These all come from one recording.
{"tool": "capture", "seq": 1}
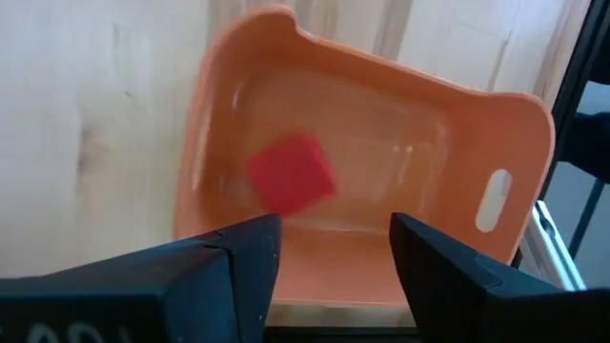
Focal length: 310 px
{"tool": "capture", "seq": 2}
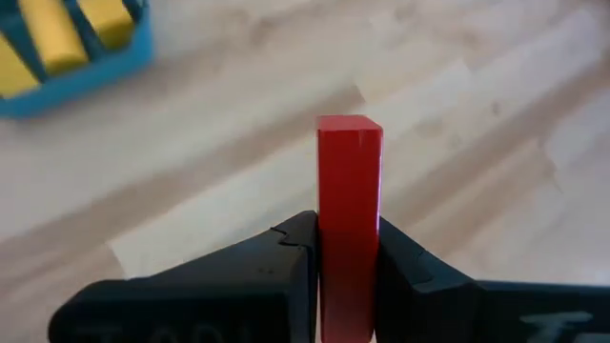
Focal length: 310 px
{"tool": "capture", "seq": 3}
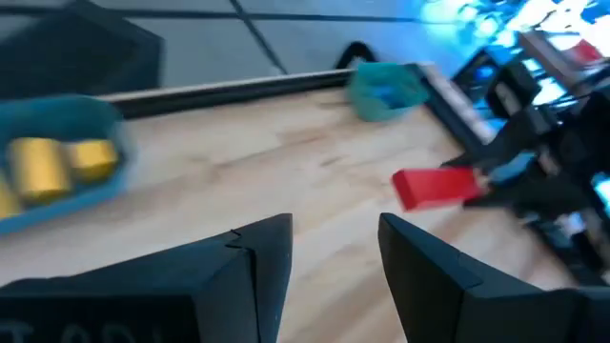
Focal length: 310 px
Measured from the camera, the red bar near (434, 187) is 9.1 in away.
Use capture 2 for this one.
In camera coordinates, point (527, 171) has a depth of 14.3 in.
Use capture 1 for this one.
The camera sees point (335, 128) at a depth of 7.0 in.
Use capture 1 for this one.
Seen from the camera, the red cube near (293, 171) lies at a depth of 6.6 in.
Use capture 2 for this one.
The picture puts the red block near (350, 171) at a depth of 3.1 in.
